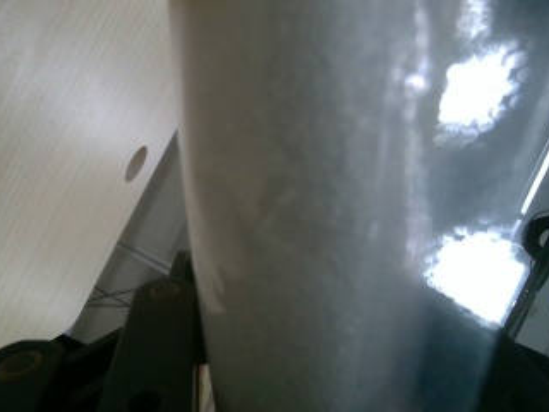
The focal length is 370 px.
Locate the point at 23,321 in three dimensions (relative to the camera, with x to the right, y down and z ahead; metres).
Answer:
(-0.257, 0.119, 0.361)

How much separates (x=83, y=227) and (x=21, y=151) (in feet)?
0.577

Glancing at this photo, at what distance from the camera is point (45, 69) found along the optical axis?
21.9cm

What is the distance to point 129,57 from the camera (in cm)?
31.2

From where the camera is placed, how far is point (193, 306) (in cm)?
7.6

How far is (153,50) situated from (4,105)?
0.179 metres

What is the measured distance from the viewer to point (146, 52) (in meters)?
0.338

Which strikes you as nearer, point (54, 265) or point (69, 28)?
point (69, 28)

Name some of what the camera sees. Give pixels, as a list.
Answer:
- bag (347,213)

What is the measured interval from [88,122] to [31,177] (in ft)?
0.219

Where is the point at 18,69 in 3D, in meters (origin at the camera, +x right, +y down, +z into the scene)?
(-0.143, -0.076, 0.197)

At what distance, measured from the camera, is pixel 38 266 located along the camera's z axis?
0.338m

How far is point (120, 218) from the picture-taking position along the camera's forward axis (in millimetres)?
510

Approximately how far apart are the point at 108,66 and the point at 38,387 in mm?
288

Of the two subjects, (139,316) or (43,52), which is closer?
(139,316)

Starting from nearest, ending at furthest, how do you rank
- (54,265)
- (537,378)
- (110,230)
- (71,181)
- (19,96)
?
(537,378), (19,96), (71,181), (54,265), (110,230)

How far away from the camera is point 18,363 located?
0.058 meters

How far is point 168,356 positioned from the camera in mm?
61
